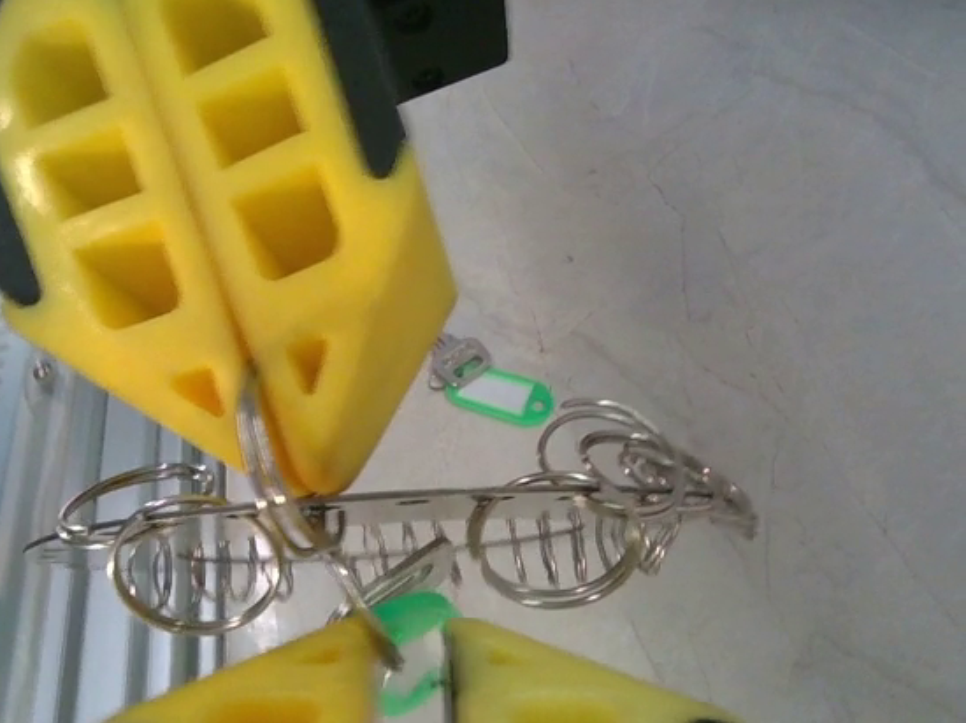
Measured along its longest side, the green key tag at (508, 397) is about 4.0 cm.
Relative to the camera, the green key tag at (508, 397) sits at a depth of 30.4 cm.
